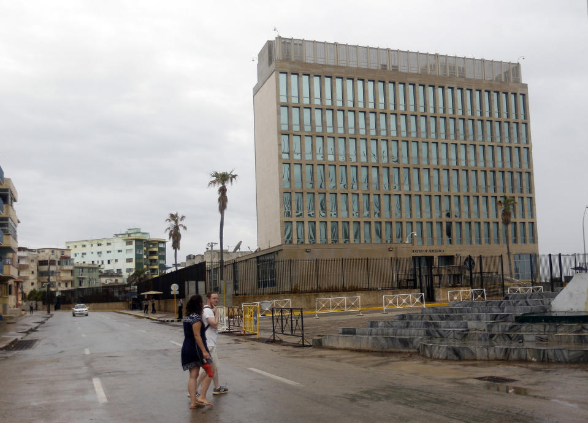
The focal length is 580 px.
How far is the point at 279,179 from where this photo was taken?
6488cm

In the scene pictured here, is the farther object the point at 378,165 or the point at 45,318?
the point at 378,165

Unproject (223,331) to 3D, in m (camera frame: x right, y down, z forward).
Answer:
(-3.10, 5.29, 25.69)

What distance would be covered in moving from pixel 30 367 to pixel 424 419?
1100cm

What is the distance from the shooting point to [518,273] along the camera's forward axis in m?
71.6

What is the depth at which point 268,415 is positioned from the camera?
779 centimetres

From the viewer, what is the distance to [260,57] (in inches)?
2842

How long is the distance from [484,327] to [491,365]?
4.21 metres

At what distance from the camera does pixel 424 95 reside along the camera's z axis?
72.4 meters

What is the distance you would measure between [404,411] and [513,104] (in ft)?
248

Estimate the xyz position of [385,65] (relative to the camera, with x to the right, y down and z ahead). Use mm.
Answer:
(11324, -17929, 72000)

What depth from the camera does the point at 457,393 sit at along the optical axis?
9.18 meters

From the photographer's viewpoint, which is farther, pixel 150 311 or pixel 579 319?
pixel 150 311

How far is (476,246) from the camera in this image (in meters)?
71.8

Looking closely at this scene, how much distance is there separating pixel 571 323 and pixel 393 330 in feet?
15.8

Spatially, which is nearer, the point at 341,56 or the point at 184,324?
the point at 184,324

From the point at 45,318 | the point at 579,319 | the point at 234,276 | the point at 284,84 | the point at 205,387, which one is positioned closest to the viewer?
the point at 205,387

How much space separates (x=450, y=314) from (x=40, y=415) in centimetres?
1362

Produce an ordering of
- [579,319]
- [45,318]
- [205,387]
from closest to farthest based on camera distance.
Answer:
[205,387] → [579,319] → [45,318]

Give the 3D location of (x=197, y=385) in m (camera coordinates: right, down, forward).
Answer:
(-1.46, 2.62, 8.80)

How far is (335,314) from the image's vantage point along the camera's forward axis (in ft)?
108

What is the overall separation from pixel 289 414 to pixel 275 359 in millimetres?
7056

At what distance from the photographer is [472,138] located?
74.2 meters
